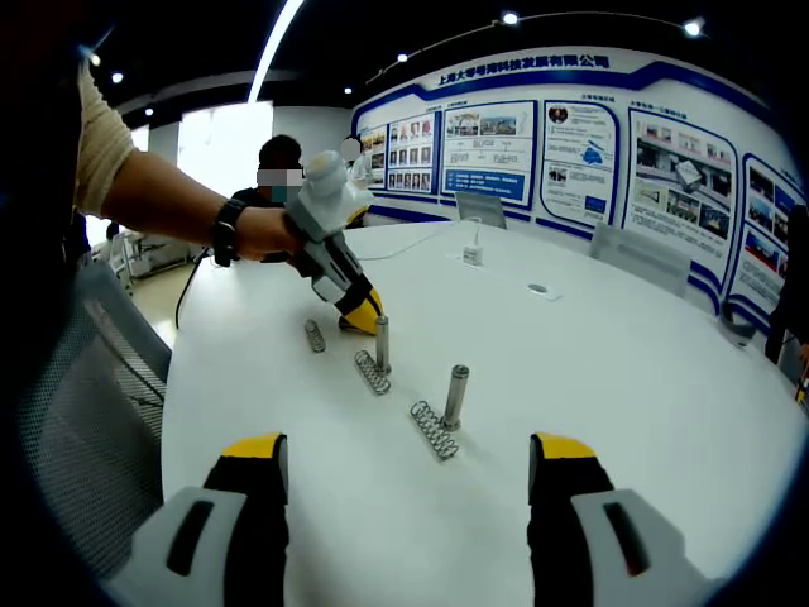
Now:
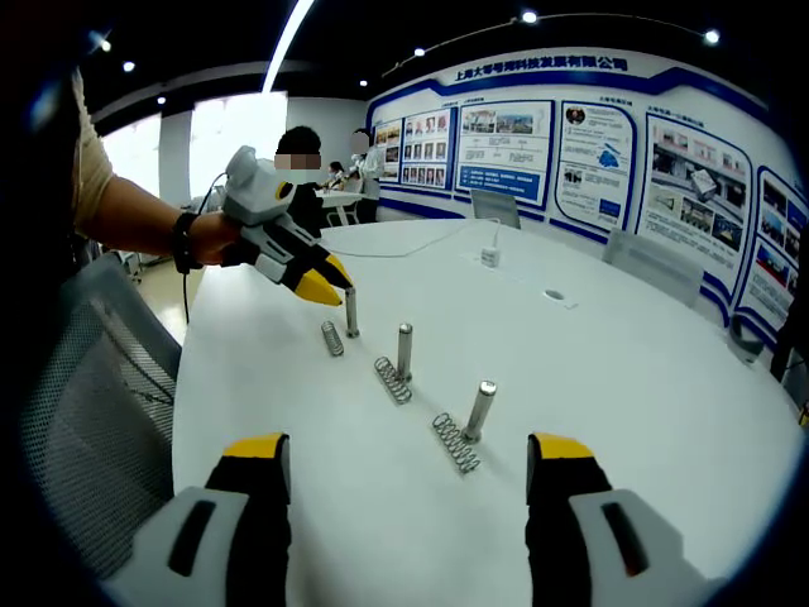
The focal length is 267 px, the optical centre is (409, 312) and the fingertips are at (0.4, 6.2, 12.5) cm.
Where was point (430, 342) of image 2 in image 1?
[412, 335]
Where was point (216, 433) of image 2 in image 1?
[208, 432]
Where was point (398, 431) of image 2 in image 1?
[378, 422]
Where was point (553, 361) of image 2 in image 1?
[535, 351]
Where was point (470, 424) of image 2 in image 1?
[448, 411]
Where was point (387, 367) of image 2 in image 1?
[366, 360]
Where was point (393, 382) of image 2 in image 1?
[372, 374]
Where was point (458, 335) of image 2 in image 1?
[438, 329]
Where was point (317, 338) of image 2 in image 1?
[301, 336]
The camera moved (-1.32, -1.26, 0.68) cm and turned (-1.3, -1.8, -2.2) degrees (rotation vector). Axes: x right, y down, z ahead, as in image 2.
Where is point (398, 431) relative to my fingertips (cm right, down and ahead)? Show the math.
Match in image 1: (378, 422)
Lens distortion: too large to triangulate
Estimated depth ~ 19.4 cm
Right of the camera ~ -0.8 cm
Down from the camera ~ 9.3 cm
Offset = (right, down, depth) - fingertips = (-0.8, 9.3, 19.4) - (0.4, 6.2, 12.5) = (-1.2, 3.1, 6.9) cm
Between the fingers? no
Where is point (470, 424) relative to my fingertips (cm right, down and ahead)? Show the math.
Match in image 1: (448, 411)
Lens distortion: too large to triangulate
Estimated depth ~ 18.1 cm
Right of the camera ~ 4.5 cm
Down from the camera ~ 8.2 cm
Offset = (right, down, depth) - fingertips = (4.5, 8.2, 18.1) - (0.4, 6.2, 12.5) = (4.1, 2.0, 5.6) cm
Between the fingers? no
